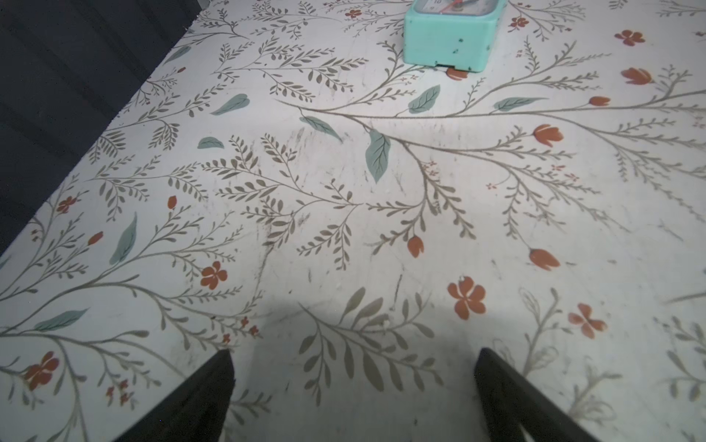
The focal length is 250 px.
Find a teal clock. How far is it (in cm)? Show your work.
Location: (449, 34)
Endpoints: (403, 34), (494, 36)
Size in pixels = √((494 - 403)² + (36 - 34)²) = 91 px
Real size ≈ 5.8 cm
Depth = focal length · real size / size in pixels = 250 · 5.8 / 91 = 15.9 cm
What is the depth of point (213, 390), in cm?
8.2
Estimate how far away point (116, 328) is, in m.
0.127
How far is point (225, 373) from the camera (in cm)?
9.0
